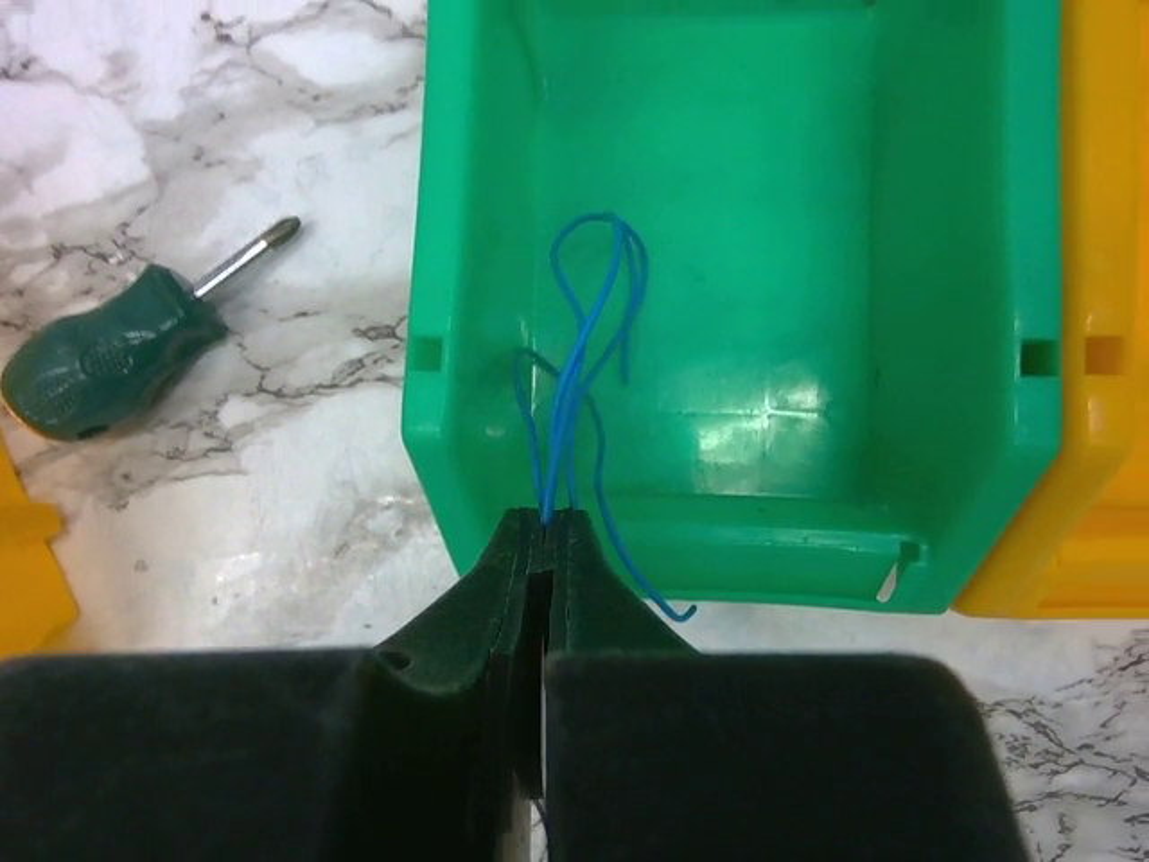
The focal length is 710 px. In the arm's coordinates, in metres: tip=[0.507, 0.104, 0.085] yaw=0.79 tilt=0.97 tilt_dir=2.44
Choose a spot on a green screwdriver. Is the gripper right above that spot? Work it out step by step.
Green screwdriver: at (108, 370)
Going straight down, the gripper lands at: (583, 520)
Gap right in the picture ~ -0.133 m
Gap up in the picture ~ 0.044 m
Picture right, in the arm's axes = (cos(yaw), sin(yaw)) = (cos(0.79), sin(0.79)) = (0.704, 0.710)
Picture up, in the arm's axes = (-sin(yaw), cos(yaw)) = (-0.710, 0.704)
Move = gap right * picture right + gap up * picture up = -0.133 * (0.704, 0.710) + 0.044 * (-0.710, 0.704) = (-0.125, -0.063) m
Target = tip + move = (0.507, 0.104) + (-0.125, -0.063) = (0.382, 0.041) m
Distance to move = sqrt((-0.125)**2 + (-0.063)**2) = 0.140 m
Lined up (within 0.02 m)? 0.140 >= 0.02, so no
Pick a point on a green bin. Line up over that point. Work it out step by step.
Green bin: at (717, 568)
Going straight down, the gripper lands at: (583, 520)
Gap right in the picture ~ 0.036 m
Gap up in the picture ~ -0.011 m
Picture right, in the arm's axes = (cos(yaw), sin(yaw)) = (cos(0.79), sin(0.79)) = (0.704, 0.710)
Picture up, in the arm's axes = (-sin(yaw), cos(yaw)) = (-0.710, 0.704)
Move = gap right * picture right + gap up * picture up = 0.036 * (0.704, 0.710) + (-0.011) * (-0.710, 0.704) = (0.033, 0.018) m
Target = tip + move = (0.507, 0.104) + (0.033, 0.018) = (0.540, 0.122) m
Distance to move = sqrt(0.033**2 + 0.018**2) = 0.038 m
Lined up to begin with (within 0.02 m)? 0.038 >= 0.02, so no
